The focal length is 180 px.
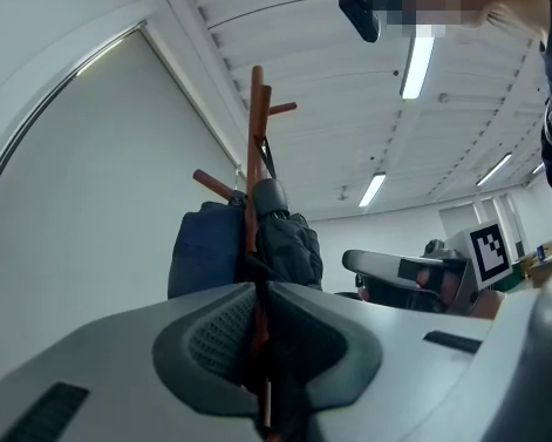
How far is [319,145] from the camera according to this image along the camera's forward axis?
2324mm

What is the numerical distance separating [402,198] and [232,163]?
4071mm

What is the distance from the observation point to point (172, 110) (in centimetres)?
99.8

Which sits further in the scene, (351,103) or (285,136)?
(285,136)

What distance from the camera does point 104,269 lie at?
0.578 m

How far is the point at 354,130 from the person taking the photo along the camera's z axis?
2054mm

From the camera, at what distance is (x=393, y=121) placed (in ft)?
6.159

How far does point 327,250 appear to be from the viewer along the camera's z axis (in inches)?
156.65

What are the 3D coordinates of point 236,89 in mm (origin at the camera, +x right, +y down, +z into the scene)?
(-384, -1296, 1438)

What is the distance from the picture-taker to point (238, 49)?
108.4 centimetres

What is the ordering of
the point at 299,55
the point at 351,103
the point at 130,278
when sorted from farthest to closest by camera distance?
the point at 351,103 → the point at 299,55 → the point at 130,278

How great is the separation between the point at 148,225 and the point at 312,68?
1860 mm

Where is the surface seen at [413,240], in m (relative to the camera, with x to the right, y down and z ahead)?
(3.317, 0.557, 3.772)

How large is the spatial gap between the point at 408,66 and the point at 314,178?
89.07 inches

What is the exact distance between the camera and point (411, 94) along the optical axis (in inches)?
45.26

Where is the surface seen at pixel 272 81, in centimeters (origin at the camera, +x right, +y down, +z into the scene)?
(-1.6, -135.5, 141.3)

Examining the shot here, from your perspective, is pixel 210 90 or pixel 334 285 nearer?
pixel 210 90

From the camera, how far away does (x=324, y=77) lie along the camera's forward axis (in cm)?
138.8

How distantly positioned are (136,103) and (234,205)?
1.092 meters

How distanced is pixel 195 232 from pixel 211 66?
158.5 cm

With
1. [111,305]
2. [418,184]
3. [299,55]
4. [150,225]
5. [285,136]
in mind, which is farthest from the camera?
[418,184]

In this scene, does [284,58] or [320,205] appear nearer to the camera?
[284,58]

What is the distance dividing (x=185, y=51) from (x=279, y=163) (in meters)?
1.979
